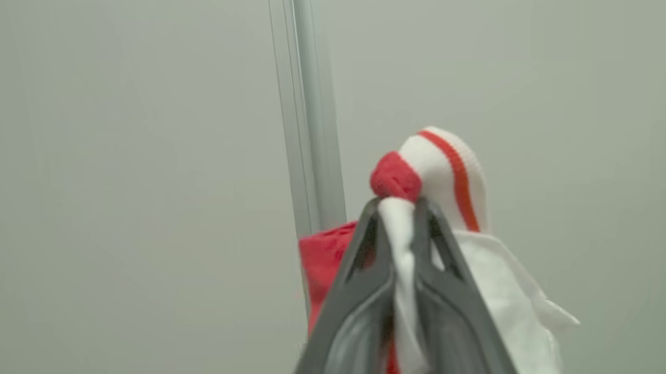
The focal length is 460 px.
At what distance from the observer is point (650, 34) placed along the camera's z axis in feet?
2.747

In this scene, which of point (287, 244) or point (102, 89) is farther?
point (287, 244)

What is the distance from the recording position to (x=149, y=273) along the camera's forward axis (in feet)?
1.629

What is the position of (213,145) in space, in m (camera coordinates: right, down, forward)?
(-0.126, -0.045, 0.519)

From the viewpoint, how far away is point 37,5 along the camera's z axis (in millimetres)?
442

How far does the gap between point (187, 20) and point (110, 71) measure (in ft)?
0.299

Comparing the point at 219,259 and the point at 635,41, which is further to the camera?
the point at 635,41

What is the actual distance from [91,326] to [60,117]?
0.196 m

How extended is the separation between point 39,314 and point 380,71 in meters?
0.438

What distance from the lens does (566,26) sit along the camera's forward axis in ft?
2.402

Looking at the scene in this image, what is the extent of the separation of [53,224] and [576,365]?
2.554ft

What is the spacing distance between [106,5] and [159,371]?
0.364 meters

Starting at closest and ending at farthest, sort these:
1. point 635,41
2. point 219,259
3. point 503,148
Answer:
1. point 219,259
2. point 503,148
3. point 635,41

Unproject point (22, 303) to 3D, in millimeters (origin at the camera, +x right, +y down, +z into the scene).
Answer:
(-269, 101, 453)

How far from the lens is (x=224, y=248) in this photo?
20.81 inches

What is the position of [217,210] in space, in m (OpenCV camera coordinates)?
(-0.122, 0.025, 0.523)

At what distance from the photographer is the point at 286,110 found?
0.555m

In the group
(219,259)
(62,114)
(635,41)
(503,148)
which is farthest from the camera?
(635,41)

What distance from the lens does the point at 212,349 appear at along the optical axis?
0.525m

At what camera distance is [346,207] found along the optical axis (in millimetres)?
586

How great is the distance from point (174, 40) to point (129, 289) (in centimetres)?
25.3

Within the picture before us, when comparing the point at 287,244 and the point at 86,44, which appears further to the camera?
the point at 287,244

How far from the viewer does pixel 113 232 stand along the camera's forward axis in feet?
1.581
